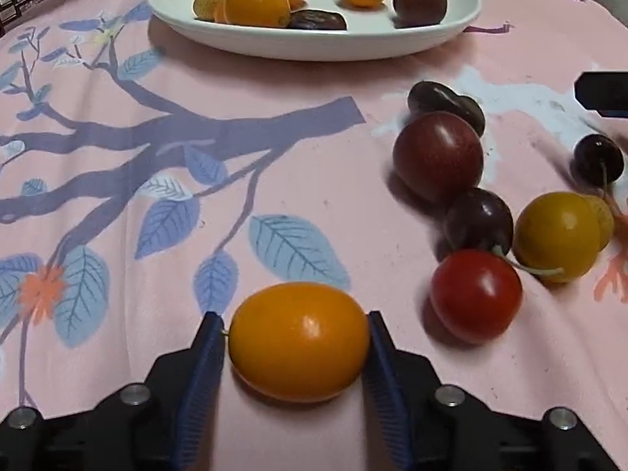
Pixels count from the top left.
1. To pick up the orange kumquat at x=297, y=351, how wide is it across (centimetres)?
4.1
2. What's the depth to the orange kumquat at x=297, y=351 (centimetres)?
10.0
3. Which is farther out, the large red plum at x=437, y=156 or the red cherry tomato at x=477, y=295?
large red plum
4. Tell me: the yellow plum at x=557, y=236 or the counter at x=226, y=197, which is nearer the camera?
yellow plum
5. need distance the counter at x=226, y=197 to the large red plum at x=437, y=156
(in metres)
0.087
